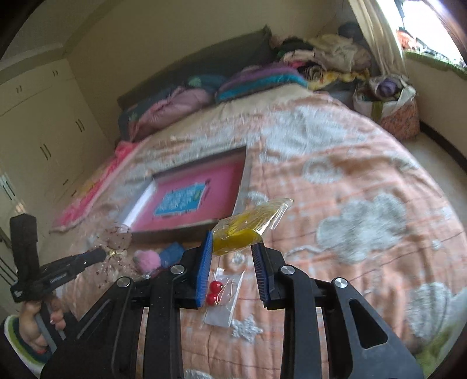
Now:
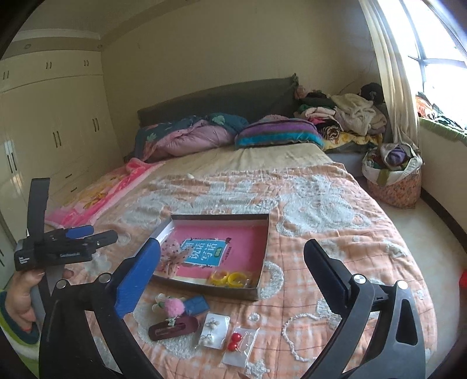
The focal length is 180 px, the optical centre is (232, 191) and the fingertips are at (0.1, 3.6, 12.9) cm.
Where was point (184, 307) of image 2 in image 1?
[160, 259]
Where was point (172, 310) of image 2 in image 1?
[146, 263]
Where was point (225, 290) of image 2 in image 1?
[201, 229]
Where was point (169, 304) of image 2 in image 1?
[142, 257]
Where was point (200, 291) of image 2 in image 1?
[178, 239]
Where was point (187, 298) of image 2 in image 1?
[163, 249]
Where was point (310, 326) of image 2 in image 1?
[311, 262]
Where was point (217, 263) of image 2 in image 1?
[196, 207]
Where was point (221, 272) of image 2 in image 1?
[200, 213]
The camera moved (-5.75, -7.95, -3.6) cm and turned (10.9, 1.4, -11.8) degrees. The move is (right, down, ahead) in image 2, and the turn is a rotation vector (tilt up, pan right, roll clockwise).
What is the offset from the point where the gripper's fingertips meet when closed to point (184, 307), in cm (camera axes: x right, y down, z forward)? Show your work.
Same point in image 1: (160, 259)
Lens distortion: noticeable, but triangulation still works here
With the camera's turn undone = (160, 259) rotated by (-10.9, -1.4, 11.8) degrees = (131, 283)
Disparity in x = 131 - 184 = -53 px
Pixels from centre = 131 - 232 = -101 px
Depth = (focal length * move right - pixels from centre * move ahead) / disparity = (180 * (-5.75) - (-101) * (-3.6)) / (-53) = (-1035 - 363.6) / (-53) = -1398.6 / (-53) = 26.4 cm
Right of the camera: about -8.6 cm
Down from the camera: about 21.0 cm
Offset = (right, down, depth) - fingertips = (-8.6, 21.0, 26.4) - (0.1, 3.6, 12.9) = (-8.7, 17.4, 13.5) cm
If I closed now, would that point be between the fingertips? no
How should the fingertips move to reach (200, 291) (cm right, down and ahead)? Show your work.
Same point in image 1: (178, 239)
Lens distortion: noticeable, but triangulation still works here
With the camera's turn undone = (178, 239) rotated by (-10.9, -1.4, 11.8) degrees = (156, 265)
Disparity in x = 156 - 200 = -44 px
Pixels from centre = 156 - 232 = -76 px
Depth = (focal length * move right - pixels from centre * move ahead) / disparity = (180 * (-5.75) - (-76) * (-3.6)) / (-44) = (-1035 - 273.6) / (-44) = -1308.6 / (-44) = 29.7 cm
Right of the camera: about -6.1 cm
Down from the camera: about 19.1 cm
Offset = (right, down, depth) - fingertips = (-6.1, 19.1, 29.7) - (0.1, 3.6, 12.9) = (-6.2, 15.5, 16.8) cm
If I closed now, would that point be between the fingertips? no
